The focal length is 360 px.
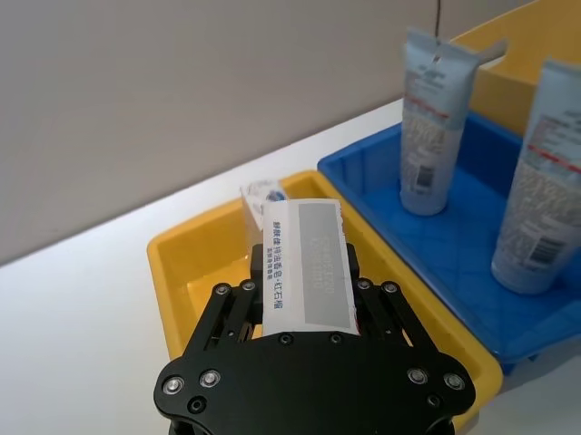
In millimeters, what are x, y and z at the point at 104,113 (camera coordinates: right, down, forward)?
(-197, -111, 377)

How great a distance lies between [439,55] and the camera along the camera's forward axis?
253 millimetres

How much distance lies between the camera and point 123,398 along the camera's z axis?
0.964 ft

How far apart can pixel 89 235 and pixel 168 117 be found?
0.172 m

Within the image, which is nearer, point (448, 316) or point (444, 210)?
point (448, 316)

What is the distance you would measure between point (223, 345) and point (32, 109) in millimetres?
352

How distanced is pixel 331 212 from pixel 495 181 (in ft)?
0.985

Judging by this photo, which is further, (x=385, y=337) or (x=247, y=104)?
(x=247, y=104)

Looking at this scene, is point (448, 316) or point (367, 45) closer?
point (448, 316)

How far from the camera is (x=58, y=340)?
1.101 feet

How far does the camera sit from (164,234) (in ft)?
1.072

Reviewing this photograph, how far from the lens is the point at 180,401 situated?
0.095 metres

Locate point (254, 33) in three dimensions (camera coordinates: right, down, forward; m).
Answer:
(-0.041, -0.216, 0.414)

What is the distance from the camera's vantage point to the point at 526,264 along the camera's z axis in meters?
0.277

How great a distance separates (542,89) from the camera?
0.220 metres

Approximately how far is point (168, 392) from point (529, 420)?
248 millimetres

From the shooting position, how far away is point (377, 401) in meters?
0.092

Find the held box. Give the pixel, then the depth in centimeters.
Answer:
(308, 266), 14.4 centimeters
